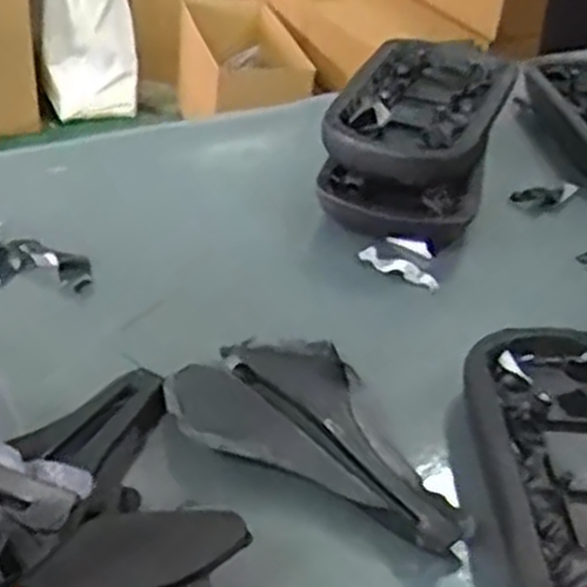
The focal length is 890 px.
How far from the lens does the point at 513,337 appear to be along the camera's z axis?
686 mm

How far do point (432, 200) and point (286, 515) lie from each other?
0.397 m

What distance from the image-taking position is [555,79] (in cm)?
112.0

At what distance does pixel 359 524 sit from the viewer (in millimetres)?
563

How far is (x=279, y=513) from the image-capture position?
0.561 m

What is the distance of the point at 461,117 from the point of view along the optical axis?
0.897m

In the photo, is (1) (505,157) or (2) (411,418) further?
(1) (505,157)

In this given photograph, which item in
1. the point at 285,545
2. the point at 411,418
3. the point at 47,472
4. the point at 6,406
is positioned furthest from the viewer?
the point at 411,418

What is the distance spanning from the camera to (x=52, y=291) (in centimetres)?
74.2

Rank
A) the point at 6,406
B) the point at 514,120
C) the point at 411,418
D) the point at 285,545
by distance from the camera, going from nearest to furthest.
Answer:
the point at 285,545 → the point at 6,406 → the point at 411,418 → the point at 514,120

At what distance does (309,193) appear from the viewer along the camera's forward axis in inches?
33.63

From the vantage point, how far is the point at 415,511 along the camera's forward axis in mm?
573

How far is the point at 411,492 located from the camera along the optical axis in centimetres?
58.5

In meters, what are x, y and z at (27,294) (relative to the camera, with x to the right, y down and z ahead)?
(-0.223, 0.002, 0.737)

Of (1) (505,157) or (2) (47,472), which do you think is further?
(1) (505,157)

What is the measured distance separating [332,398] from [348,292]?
8.43 inches

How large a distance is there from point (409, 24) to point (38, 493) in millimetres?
2352

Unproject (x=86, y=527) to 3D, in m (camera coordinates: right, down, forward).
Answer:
(-0.121, 0.137, 0.502)

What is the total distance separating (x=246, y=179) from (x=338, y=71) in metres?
1.972

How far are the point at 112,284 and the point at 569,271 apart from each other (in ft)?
1.538

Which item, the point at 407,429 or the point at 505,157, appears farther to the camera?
the point at 505,157

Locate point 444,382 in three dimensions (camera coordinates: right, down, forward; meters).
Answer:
(0.137, 0.083, 0.819)

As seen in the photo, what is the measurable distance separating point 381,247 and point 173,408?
0.997ft
